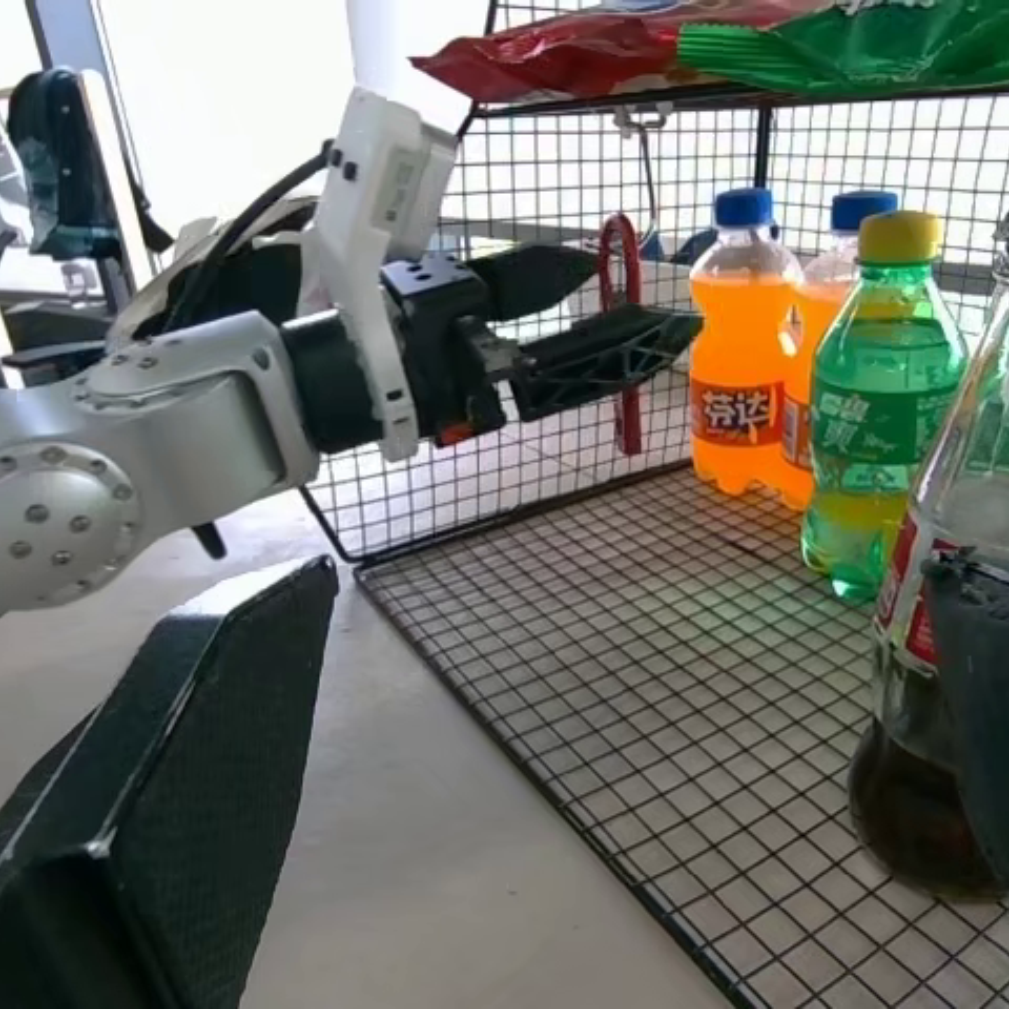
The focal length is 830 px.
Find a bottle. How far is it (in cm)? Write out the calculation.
Pixel: (888, 368)
Endpoints: (816, 570), (939, 221)
Apparent size = sqrt((939 - 816)**2 + (570 - 221)**2) = 370 px
Physical size ~ 15.1 cm
Distance from the camera = focal length * physical size / apparent size = 830 * 15.1 / 370 = 33.9 cm
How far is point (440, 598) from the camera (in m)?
0.39
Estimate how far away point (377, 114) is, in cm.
24.5
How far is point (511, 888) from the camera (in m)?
0.24
